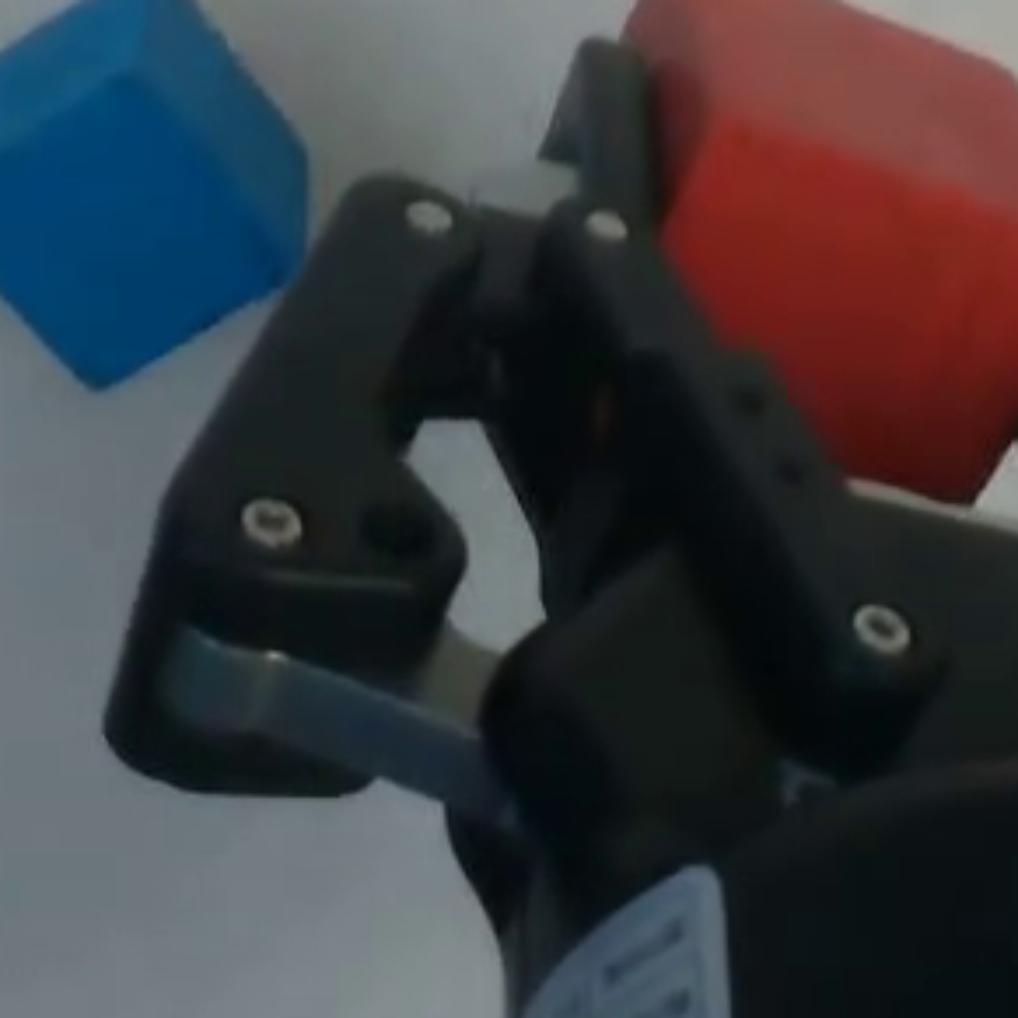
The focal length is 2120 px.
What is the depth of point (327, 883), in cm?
54.5
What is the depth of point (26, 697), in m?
0.502
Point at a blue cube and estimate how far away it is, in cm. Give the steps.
Pixel: (120, 173)
Edge pixels: (17, 42), (216, 321)
Size in the image = sqrt((216 - 17)^2 + (321 - 42)^2) = 343 px
Actual size ≈ 6.6 cm
Distance = focal length * actual size / size in the image = 2120 * 6.6 / 343 = 40.8 cm
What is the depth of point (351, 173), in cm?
43.2
